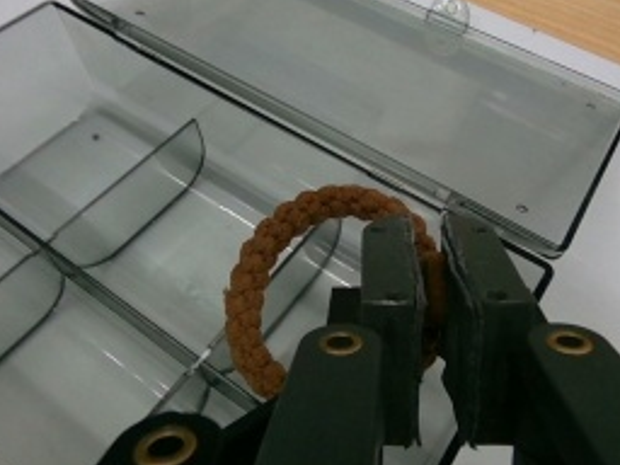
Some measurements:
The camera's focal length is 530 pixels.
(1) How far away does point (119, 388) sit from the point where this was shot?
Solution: The camera is 15cm from point (119, 388).
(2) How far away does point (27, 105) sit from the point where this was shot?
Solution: The camera is 20cm from point (27, 105).
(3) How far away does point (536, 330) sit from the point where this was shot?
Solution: The camera is 7cm from point (536, 330).
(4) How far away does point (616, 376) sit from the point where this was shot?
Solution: The camera is 6cm from point (616, 376).
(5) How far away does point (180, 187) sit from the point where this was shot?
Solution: The camera is 19cm from point (180, 187).
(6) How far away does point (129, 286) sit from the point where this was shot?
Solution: The camera is 17cm from point (129, 286).
